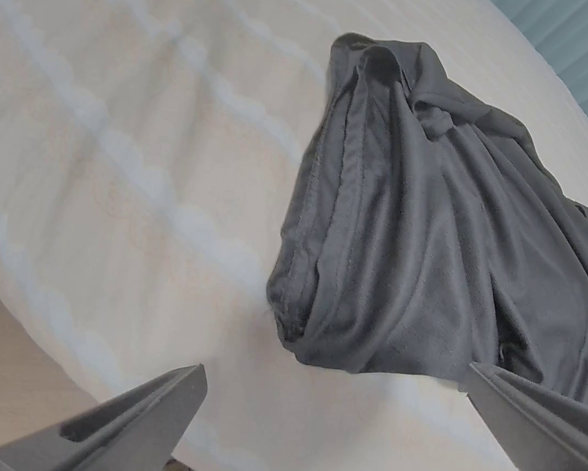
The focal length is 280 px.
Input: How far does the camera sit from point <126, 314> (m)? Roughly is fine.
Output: 0.11
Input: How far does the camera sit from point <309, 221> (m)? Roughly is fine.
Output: 0.15
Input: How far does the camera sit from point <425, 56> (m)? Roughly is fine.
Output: 0.24
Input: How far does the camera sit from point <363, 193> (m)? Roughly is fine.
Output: 0.17
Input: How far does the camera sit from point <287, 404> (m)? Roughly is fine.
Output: 0.12
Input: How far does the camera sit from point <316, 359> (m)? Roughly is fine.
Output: 0.13
